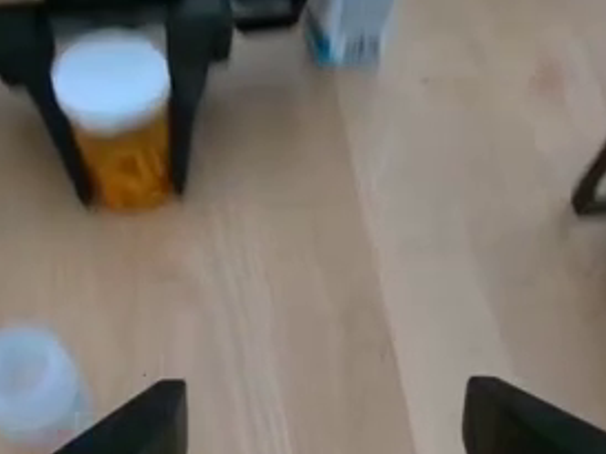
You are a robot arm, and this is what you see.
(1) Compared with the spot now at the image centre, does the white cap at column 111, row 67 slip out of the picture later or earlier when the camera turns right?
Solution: earlier
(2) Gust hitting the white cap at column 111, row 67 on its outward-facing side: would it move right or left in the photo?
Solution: right
